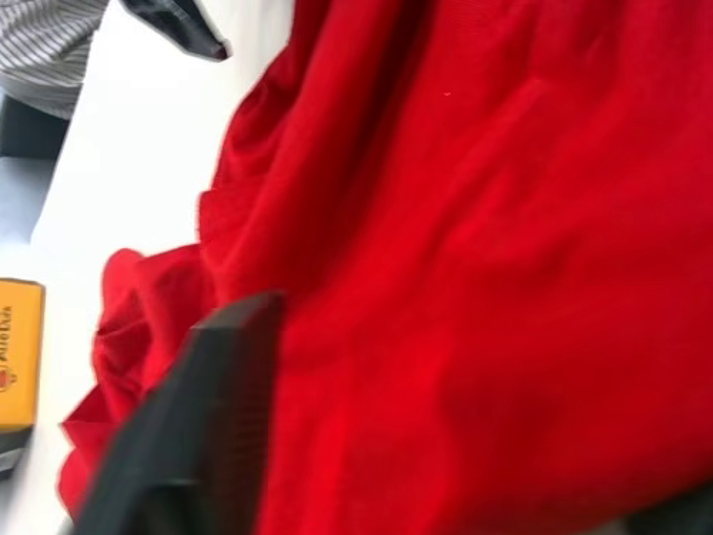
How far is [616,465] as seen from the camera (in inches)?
3.06

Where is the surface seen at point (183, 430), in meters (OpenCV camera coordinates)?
(-0.019, 0.018, 0.061)

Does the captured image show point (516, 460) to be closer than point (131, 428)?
No

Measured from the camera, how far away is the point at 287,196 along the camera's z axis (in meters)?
0.139

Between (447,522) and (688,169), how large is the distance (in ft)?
0.230

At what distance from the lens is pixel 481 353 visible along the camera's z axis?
0.101 m

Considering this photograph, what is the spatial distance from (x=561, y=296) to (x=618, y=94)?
35 millimetres

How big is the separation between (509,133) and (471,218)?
0.018 metres

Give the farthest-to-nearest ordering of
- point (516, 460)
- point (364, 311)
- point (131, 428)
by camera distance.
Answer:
point (364, 311) → point (516, 460) → point (131, 428)

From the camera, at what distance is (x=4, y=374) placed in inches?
21.42

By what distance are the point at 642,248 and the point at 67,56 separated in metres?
1.264

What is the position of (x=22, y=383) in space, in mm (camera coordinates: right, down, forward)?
(-328, 113, 548)

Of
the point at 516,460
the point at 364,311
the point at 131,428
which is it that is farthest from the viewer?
the point at 364,311

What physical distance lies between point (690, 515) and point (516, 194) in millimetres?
57

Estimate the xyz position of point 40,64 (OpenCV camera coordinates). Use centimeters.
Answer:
(-60.2, -38.6, 105.6)

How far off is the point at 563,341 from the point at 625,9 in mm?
57

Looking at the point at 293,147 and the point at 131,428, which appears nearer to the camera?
the point at 131,428

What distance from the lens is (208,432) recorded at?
6.1 centimetres

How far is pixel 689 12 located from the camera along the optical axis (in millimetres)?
84

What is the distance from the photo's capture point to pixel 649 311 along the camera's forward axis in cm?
8.1

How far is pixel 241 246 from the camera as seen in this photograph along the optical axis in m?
0.146

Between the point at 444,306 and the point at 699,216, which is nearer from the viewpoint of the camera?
the point at 699,216

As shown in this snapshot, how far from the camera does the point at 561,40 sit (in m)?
0.102
